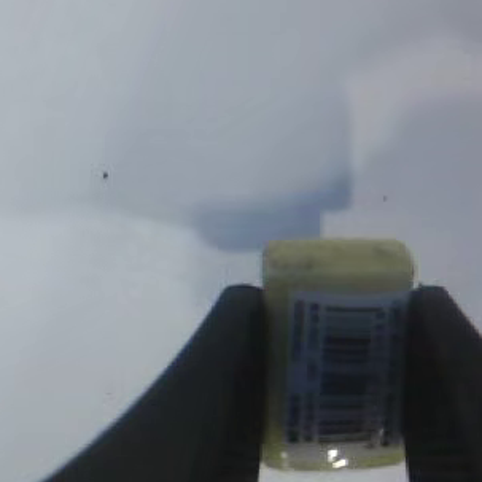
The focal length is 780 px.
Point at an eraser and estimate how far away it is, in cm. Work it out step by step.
Position in the image: (336, 352)
Opposite edges: (339, 239), (339, 470)
Apparent size = 470 - 239 = 231 px
Actual size ≈ 3.3 cm
Distance from the camera = focal length * actual size / apparent size = 780 * 3.3 / 231 = 11.1 cm
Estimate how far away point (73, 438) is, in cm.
15.8
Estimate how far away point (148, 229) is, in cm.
15.2
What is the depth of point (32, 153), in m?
0.15
